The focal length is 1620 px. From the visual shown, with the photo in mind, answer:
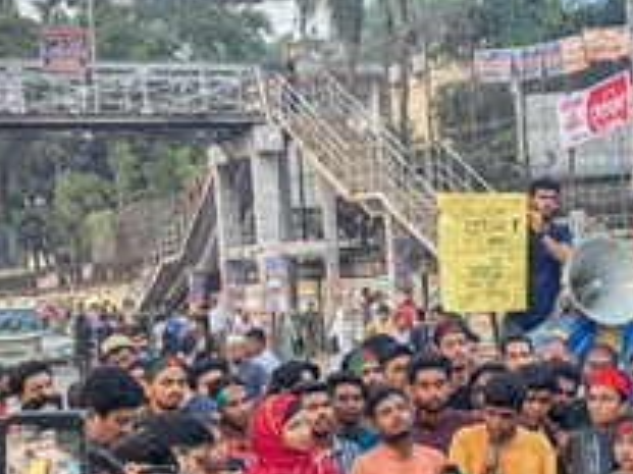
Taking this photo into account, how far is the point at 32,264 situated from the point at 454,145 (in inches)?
836

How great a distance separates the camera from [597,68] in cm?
2656

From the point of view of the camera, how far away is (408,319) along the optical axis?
733 inches

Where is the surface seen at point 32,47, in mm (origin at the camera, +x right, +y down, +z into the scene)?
(-7270, -4877, 43272)

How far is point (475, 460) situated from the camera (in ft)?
22.1

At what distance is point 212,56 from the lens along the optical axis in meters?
46.1

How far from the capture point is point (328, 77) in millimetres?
30387

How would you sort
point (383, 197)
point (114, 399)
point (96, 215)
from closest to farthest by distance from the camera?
point (114, 399), point (383, 197), point (96, 215)

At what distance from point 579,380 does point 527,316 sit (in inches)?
92.7

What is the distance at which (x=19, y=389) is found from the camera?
7167 mm

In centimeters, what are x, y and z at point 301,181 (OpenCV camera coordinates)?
(-29, -109, 3258)

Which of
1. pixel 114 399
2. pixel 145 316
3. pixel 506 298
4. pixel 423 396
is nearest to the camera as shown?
pixel 114 399

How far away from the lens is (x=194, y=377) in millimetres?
9360

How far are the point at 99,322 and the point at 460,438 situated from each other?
74.5 ft

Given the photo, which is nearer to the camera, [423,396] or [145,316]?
[423,396]

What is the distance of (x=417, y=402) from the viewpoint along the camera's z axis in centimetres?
754

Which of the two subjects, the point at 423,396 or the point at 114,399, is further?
the point at 423,396

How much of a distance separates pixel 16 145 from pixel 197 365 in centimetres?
3773

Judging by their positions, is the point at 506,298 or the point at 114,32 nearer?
the point at 506,298

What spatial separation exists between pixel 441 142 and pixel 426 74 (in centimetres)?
206

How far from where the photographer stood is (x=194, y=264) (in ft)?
114

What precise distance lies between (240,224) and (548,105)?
27.0 feet

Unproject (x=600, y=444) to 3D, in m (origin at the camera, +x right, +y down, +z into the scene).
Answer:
(0.69, 0.50, 3.86)
